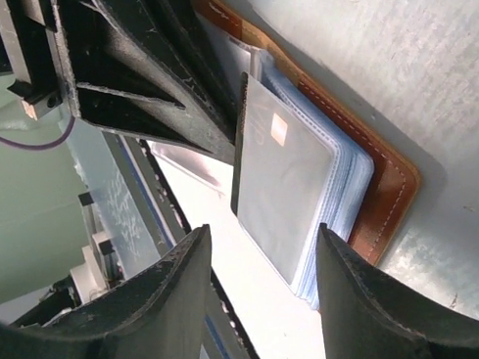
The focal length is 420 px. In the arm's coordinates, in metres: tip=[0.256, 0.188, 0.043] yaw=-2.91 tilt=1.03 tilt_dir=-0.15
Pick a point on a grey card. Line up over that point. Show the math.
Grey card: pixel (284, 169)
Going straight down, the gripper lands at: (310, 216)
Error right in the picture: about -0.016 m
Error up in the picture: about 0.013 m
Picture right, in the arm's axes = (cos(yaw), sin(yaw)) = (cos(-2.91), sin(-2.91)) = (-0.973, -0.230)
Picture up, in the arm's axes = (-sin(yaw), cos(yaw)) = (0.230, -0.973)
Move = error right * picture right + error up * picture up = -0.016 * (-0.973, -0.230) + 0.013 * (0.230, -0.973) = (0.019, -0.009) m
New position = tip + move = (0.256, 0.188) + (0.019, -0.009) = (0.275, 0.179) m
Length of the move = sqrt(0.019^2 + (-0.009)^2) = 0.021 m
Already lined up (within 0.02 m)? 0.021 >= 0.02, so no
